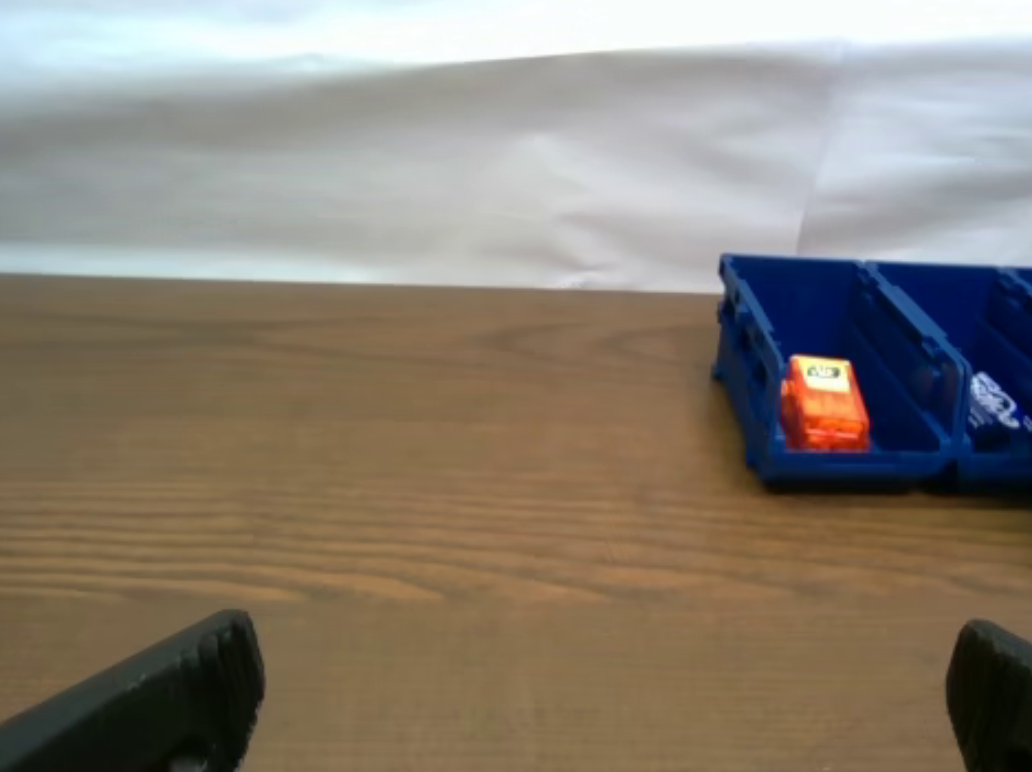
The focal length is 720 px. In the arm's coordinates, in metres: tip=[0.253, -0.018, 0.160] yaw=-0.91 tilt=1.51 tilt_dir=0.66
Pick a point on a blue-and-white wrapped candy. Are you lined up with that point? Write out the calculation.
Blue-and-white wrapped candy: at (995, 405)
Going straight down, the gripper lands: below the image
Offset right in the image ≈ 0.230 m
Offset up in the image ≈ 0.312 m
Image right, in the arm's axes = (cos(yaw), sin(yaw)) = (cos(-0.91), sin(-0.91)) = (0.614, -0.790)
Image up, in the arm's axes = (-sin(yaw), cos(yaw)) = (0.790, 0.614)
Move = offset right × image right + offset up × image up = 0.230 × (0.614, -0.790) + 0.312 × (0.790, 0.614) = (0.388, 0.010) m
Target = tip + move = (0.253, -0.018) + (0.388, 0.010) = (0.641, -0.008) m
Length of the move = √(0.388² + 0.010²) = 0.388 m
Lined up (within 0.02 m)? 0.388 ≥ 0.02, so no
